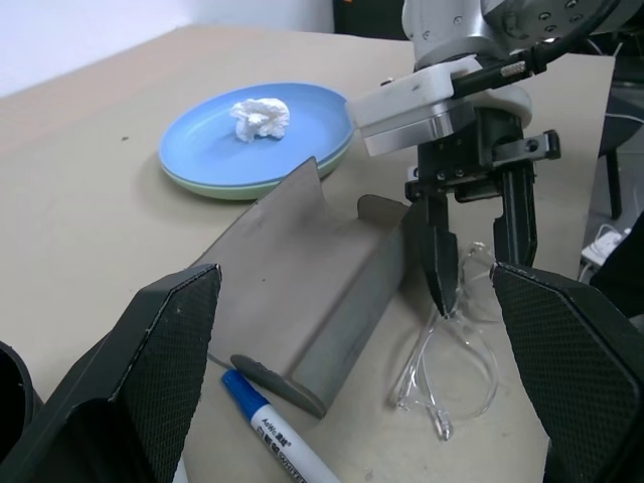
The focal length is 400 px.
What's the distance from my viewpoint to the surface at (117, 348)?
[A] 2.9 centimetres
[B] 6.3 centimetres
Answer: B
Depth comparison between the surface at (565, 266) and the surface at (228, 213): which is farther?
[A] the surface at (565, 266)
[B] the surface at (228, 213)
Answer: B
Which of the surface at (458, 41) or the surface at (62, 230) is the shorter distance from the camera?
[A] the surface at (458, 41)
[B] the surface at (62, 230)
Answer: A
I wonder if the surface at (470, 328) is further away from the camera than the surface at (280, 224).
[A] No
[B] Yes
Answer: A
